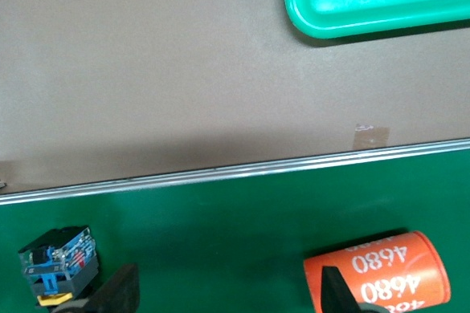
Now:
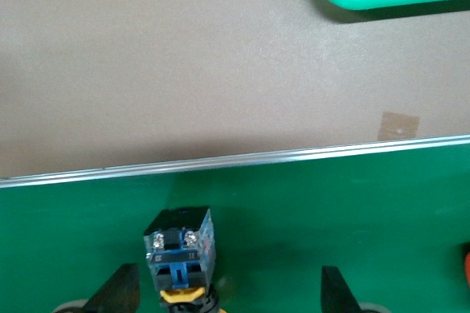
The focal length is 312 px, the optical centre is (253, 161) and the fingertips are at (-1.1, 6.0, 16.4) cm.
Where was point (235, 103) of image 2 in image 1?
[224, 120]
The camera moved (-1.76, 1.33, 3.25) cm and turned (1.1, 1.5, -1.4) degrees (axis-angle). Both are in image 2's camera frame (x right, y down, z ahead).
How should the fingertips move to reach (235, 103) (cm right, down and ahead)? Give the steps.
Match in image 1: (224, 120)
Lens distortion: small
Corrected for the turn = (224, 120) rotated by (-1.1, -1.5, 1.4) degrees = (217, 125)
Parallax in y = 125 - 103 = 22 px
Pixels from centre = 125 - 161 = -36 px
Depth = (focal length * move down - pixels from centre * move ahead) / parallax = (312 * 1.33 - (-36) * 3.25) / 22 = (414.96 - (-117)) / 22 = 531.96 / 22 = 24.2 cm
Right of the camera = (x - centre x) * depth / focal length = (235 - 253) * 24.2 / 312 = -1.4 cm
Down from the camera = (y - centre y) * depth / focal length = (103 - 161) * 24.2 / 312 = -4.5 cm
Offset = (right, down, depth) - fingertips = (-1.4, -4.5, 24.2) - (-1.1, 6.0, 16.4) = (-0.3, -10.5, 7.8) cm
Between the fingers? no
